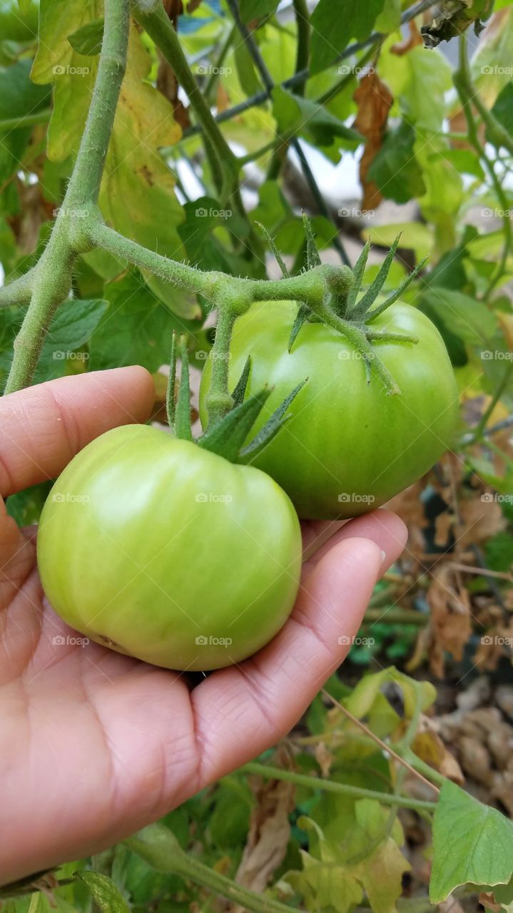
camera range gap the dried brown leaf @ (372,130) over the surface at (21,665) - 5.6 inches
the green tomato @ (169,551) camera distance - 9.4 inches
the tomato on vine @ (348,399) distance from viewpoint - 10.5 inches
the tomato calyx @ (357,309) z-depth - 11.0 inches
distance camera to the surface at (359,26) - 12.7 inches
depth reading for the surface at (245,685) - 10.6 inches
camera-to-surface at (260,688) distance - 10.5 inches
